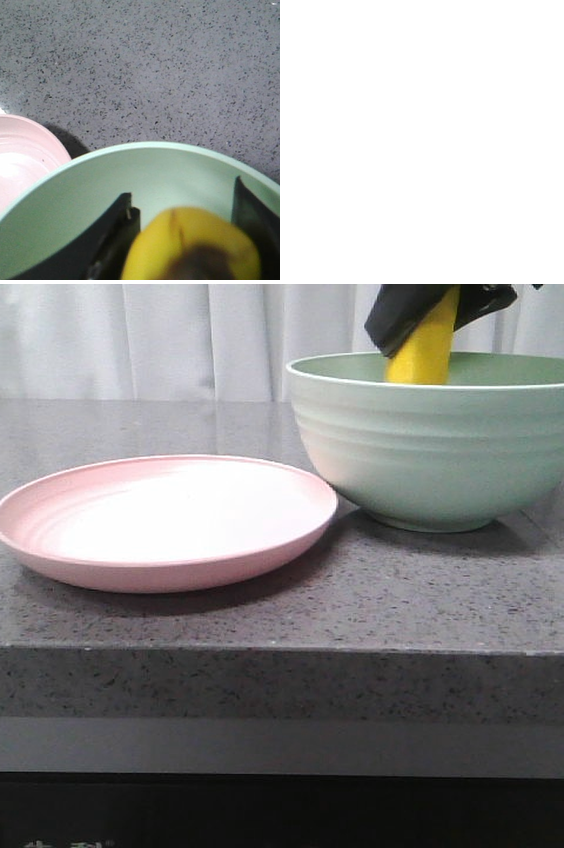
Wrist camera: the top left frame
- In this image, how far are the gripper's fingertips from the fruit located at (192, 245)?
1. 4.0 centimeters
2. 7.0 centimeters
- 1. 4.0 centimeters
